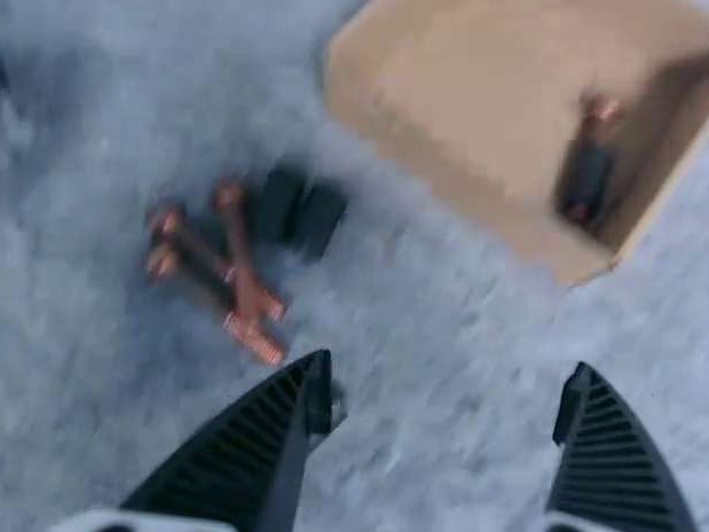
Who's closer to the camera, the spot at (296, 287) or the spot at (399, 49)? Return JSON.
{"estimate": "spot at (296, 287)"}

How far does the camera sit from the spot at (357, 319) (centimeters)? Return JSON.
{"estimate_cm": 23.5}

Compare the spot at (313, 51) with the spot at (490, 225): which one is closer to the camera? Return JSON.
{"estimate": "spot at (490, 225)"}

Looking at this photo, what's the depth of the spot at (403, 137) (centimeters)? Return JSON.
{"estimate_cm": 22.6}

